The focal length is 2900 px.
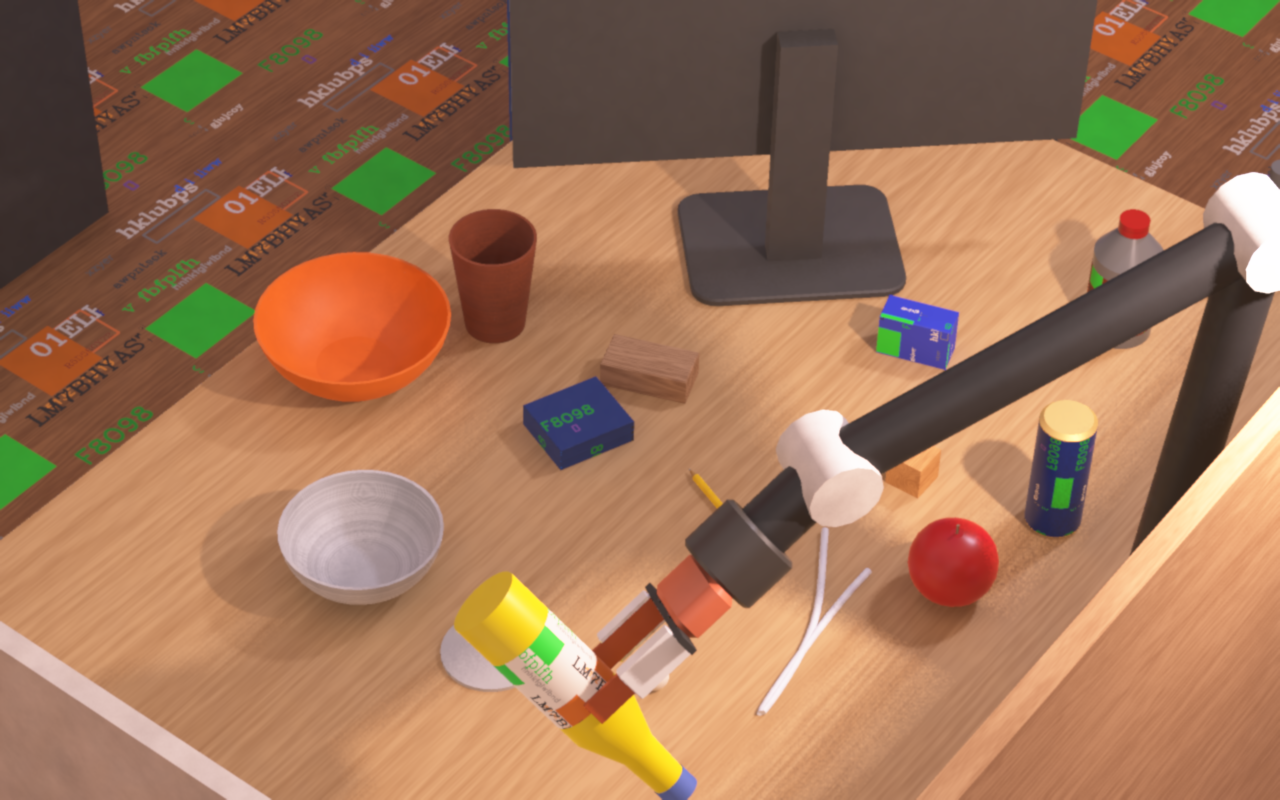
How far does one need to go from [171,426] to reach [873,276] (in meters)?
0.718

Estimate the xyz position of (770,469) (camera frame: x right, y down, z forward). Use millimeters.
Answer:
(124, 66, 2747)

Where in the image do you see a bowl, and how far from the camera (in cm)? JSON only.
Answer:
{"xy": [352, 325], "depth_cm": 287.3}

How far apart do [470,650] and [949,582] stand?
1.410ft

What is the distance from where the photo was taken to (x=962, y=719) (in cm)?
252.9

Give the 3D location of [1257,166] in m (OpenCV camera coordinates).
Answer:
(0.904, -0.342, 4.243)

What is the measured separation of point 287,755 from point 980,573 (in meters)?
0.630

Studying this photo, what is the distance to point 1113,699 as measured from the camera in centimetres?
192.2

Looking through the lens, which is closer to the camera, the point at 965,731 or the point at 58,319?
the point at 965,731

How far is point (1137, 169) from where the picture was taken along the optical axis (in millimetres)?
4234

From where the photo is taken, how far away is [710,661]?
2573 mm

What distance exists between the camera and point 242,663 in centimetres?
256.3

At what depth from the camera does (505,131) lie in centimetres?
427.6

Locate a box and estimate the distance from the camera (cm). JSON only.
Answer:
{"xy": [917, 332], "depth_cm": 282.9}

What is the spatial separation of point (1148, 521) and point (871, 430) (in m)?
0.289

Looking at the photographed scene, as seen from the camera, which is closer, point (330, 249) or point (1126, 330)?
point (1126, 330)

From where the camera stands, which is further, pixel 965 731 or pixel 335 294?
pixel 335 294

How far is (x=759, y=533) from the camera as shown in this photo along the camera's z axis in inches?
86.03

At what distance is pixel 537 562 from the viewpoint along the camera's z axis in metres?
2.656
